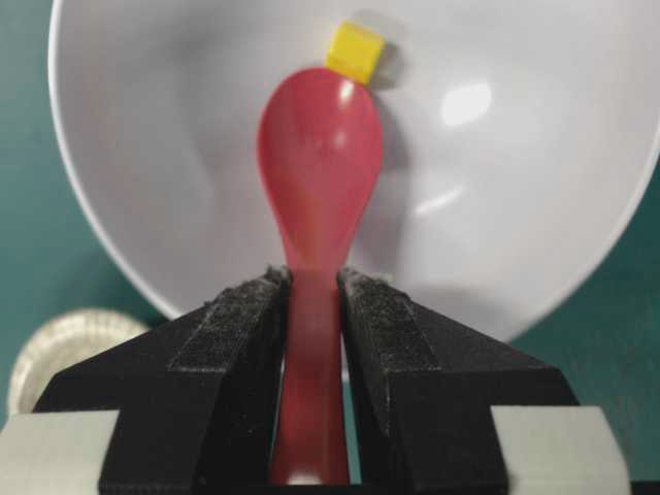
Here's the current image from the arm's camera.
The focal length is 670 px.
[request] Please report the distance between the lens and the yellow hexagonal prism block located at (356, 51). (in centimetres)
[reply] Estimated at 20.5 centimetres.
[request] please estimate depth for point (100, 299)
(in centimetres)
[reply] 24.5 centimetres or so.
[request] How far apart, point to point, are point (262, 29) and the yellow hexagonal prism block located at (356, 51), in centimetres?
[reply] Roughly 3.1 centimetres.
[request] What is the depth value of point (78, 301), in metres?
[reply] Estimated at 0.246 metres.
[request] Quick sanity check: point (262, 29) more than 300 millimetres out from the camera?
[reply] No.
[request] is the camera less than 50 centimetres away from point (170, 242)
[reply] Yes.
